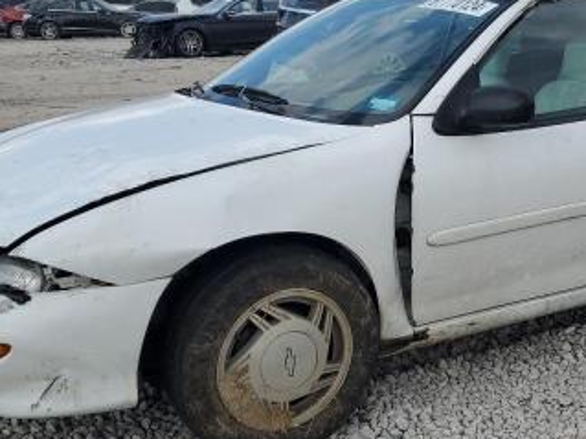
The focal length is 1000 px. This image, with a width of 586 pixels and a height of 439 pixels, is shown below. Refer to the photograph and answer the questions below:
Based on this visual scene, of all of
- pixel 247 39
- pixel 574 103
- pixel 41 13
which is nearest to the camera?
pixel 574 103

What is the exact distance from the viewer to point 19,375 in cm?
300

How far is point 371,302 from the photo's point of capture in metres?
3.40

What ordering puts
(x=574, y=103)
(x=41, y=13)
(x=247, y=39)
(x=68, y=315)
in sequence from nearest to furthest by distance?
(x=68, y=315)
(x=574, y=103)
(x=247, y=39)
(x=41, y=13)

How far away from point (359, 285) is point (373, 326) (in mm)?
164

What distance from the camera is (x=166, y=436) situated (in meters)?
3.54

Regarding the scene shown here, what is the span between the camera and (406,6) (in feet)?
13.6

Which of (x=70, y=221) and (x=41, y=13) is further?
(x=41, y=13)

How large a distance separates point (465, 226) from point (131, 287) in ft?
3.86

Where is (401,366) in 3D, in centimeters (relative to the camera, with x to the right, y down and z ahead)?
(44, 60, 407)

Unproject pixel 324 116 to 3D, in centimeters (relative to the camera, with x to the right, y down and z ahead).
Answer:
(11, -37, 359)

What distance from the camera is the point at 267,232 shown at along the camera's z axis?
3.17m

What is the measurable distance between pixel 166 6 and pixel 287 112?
30468mm

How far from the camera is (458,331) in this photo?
3595 mm

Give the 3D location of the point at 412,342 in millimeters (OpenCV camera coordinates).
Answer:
(424, 437, 3537)

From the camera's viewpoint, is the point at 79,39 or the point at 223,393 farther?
the point at 79,39

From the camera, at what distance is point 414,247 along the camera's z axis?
3418 mm

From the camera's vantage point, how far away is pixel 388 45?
3892 mm

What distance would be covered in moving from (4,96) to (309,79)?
1136cm

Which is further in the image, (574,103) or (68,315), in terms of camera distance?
(574,103)

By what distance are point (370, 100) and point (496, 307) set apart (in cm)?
89

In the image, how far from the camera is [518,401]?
369 cm

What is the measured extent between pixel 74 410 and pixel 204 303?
1.64ft
